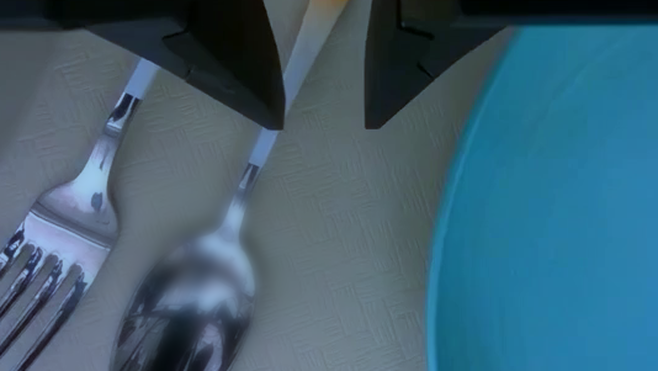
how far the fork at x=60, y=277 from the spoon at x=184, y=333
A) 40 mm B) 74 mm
A
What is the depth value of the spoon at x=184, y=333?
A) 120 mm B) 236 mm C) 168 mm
A
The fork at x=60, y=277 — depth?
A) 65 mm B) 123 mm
B
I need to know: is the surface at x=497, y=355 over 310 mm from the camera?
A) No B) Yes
A
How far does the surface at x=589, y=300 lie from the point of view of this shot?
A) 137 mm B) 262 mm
A
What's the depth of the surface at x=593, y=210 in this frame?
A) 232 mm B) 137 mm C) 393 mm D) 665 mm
B
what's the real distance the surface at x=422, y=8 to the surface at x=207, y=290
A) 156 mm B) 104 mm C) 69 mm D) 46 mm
B
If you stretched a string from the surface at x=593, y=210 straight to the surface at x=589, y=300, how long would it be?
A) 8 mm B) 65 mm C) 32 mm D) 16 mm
C
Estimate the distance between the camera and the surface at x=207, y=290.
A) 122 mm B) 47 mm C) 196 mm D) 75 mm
A
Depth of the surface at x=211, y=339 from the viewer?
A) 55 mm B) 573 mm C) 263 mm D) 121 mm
D
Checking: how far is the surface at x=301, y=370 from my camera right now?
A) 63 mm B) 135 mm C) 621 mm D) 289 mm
B
